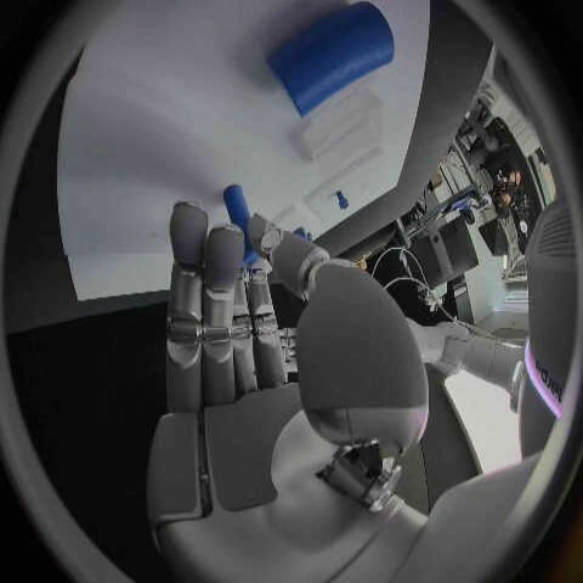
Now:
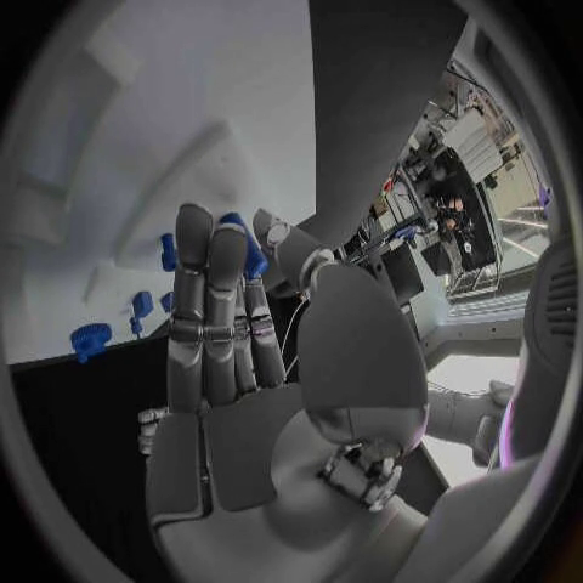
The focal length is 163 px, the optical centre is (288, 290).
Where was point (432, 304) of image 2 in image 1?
[488, 286]
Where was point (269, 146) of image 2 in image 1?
[389, 154]
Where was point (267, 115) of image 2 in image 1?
[393, 142]
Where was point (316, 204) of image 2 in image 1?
[399, 178]
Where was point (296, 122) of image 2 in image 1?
[402, 143]
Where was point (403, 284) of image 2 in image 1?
[459, 259]
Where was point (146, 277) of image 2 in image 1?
[306, 218]
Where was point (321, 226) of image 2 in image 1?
[396, 196]
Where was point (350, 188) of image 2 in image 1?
[417, 170]
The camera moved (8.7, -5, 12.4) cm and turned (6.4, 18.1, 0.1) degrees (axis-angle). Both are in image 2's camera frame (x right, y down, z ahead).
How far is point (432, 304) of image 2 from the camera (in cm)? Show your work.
Same point in image 1: (488, 286)
Lens distortion: too large to triangulate
Depth ≈ 265.8 cm
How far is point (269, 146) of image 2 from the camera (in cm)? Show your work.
Same point in image 1: (389, 154)
Lens distortion: too large to triangulate
Depth ≈ 8.9 cm
